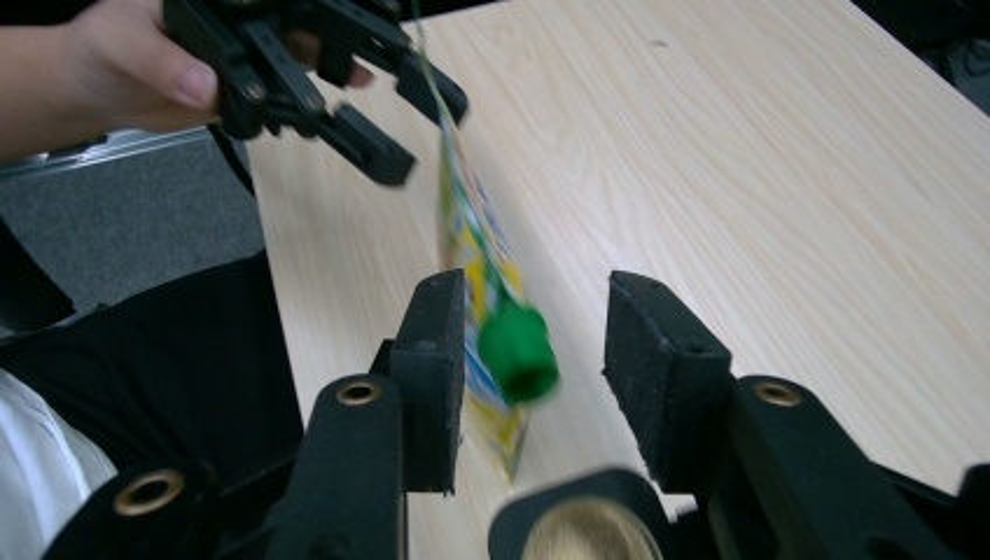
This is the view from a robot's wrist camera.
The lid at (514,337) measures 18 millimeters across.
